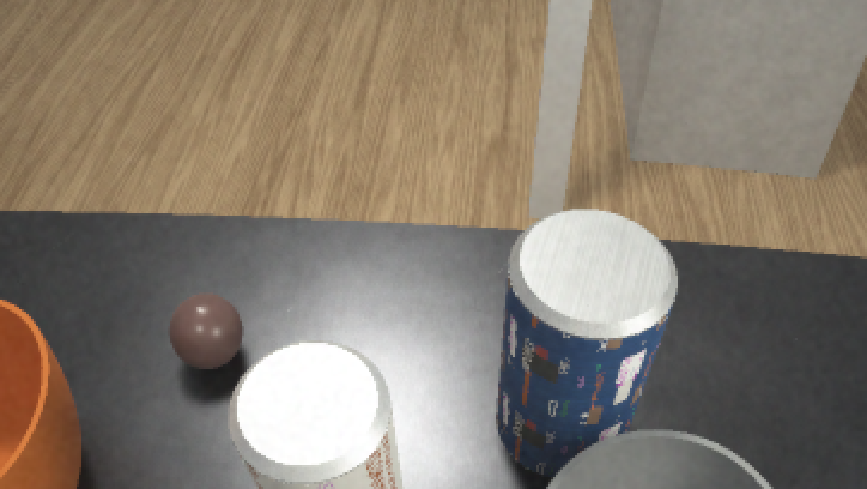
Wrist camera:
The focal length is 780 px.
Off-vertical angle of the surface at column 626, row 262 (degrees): 90
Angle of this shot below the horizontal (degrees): 47
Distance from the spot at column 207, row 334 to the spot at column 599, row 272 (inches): 8.0
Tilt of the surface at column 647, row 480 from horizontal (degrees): 65
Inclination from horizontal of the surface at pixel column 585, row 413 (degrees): 90
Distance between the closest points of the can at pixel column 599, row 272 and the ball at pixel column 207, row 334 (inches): 5.4
